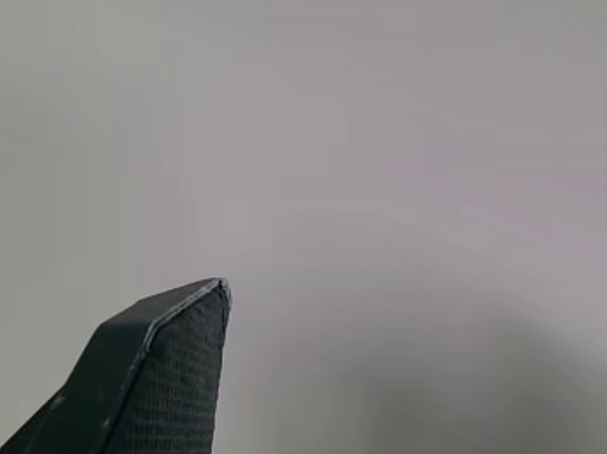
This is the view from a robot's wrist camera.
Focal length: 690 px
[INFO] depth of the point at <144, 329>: 76 mm
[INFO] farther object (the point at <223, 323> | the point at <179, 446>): the point at <223, 323>
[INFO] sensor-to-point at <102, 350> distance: 73 mm
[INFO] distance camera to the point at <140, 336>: 74 mm
